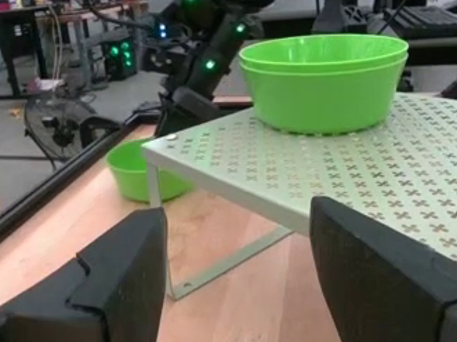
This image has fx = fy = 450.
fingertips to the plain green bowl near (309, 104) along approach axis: 182mm
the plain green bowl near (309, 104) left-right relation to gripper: right
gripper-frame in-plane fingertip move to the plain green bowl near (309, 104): right by 65mm and down by 24mm
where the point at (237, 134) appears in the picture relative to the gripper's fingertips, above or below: above
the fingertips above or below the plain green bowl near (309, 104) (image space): below
